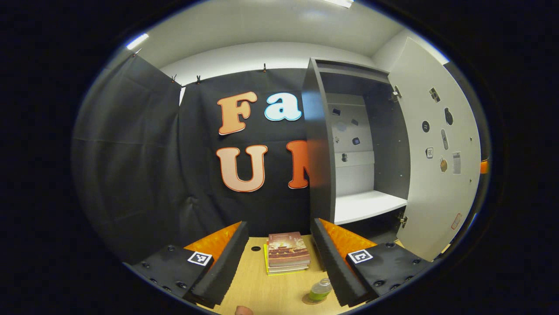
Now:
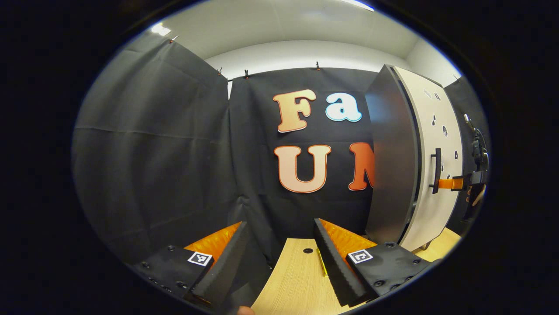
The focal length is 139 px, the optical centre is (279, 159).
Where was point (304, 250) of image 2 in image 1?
[252, 248]
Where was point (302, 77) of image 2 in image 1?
[247, 80]
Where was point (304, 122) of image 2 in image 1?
[243, 124]
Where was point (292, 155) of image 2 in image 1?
[232, 155]
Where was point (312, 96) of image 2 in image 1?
[254, 98]
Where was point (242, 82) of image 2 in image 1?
[193, 87]
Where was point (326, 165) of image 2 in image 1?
[263, 164]
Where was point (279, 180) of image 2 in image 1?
[222, 180]
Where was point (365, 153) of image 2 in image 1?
[303, 151]
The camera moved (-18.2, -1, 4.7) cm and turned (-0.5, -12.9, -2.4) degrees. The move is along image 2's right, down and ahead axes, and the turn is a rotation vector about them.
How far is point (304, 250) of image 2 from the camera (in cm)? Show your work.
Same point in image 1: (252, 248)
Lens distortion: too large to triangulate
Estimated depth ≈ 65.3 cm
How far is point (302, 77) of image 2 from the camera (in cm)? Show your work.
Same point in image 1: (247, 80)
Lens distortion: too large to triangulate
Estimated depth ≈ 85.3 cm
